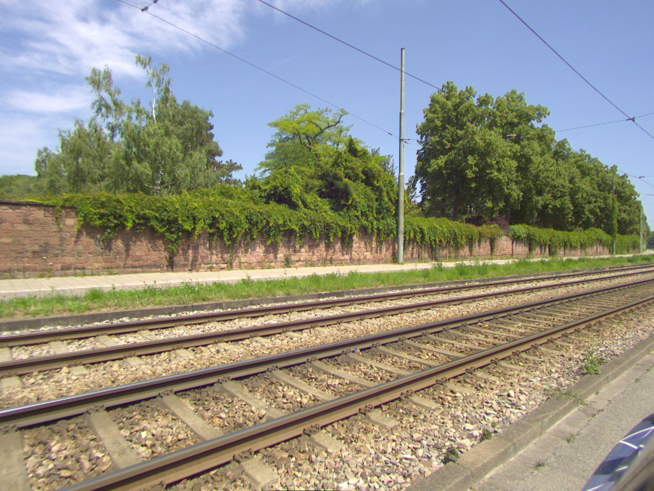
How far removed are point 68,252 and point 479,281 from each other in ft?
46.9

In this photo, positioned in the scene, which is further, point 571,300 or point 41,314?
point 571,300

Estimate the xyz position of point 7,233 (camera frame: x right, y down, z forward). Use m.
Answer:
(-8.79, -0.33, 10.74)

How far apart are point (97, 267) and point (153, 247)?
181 centimetres

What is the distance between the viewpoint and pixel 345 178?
19.9 m

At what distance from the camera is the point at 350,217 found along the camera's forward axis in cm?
1993

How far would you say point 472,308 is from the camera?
10051mm

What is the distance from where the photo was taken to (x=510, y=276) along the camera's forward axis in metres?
17.9

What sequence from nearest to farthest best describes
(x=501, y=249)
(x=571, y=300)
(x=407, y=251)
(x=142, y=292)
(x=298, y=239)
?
1. (x=142, y=292)
2. (x=571, y=300)
3. (x=298, y=239)
4. (x=407, y=251)
5. (x=501, y=249)

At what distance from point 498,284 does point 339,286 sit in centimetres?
726

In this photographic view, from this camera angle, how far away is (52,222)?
37.5ft

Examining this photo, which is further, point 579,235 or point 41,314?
point 579,235

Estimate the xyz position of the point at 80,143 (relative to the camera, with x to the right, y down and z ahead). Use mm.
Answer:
(-22328, -8902, 35523)

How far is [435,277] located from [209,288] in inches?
327

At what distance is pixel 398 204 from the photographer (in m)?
23.0

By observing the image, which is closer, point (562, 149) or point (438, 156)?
point (438, 156)

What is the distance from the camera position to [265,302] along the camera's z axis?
9414 millimetres

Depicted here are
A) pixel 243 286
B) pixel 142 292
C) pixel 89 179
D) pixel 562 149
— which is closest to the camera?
pixel 142 292

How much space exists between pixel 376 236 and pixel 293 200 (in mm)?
5735

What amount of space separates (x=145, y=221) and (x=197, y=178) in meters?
16.8

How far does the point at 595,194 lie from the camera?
63329 millimetres

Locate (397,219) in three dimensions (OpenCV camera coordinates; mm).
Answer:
(3948, -1368, 22913)

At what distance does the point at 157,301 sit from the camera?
8.02m
